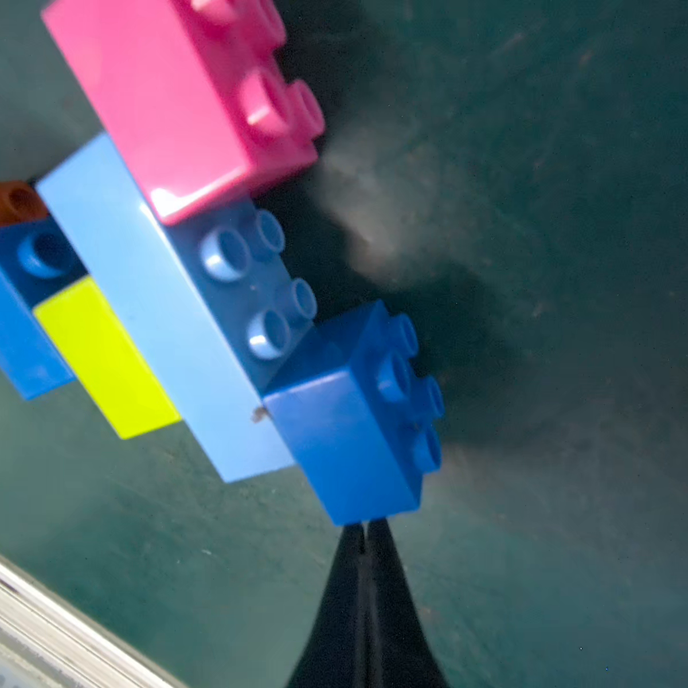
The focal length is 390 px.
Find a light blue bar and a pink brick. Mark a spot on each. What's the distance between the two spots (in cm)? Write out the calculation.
Light blue bar: pixel (160, 298), depth ≈ 6.8 cm
Pink brick: pixel (176, 100), depth ≈ 5.6 cm
Difference across the image ≈ 2.7 cm
Depth difference = 6.8 − 5.6 = 1.2 cm
Straight-line distance = √(difference across the image² + depth difference²) = √(2.7² + 1.2²) = 3.0 cm
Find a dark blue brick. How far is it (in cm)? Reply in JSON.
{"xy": [344, 442], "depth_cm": 7.0}
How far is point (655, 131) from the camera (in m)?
0.071
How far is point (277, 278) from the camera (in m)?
0.083
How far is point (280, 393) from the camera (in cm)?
6.9
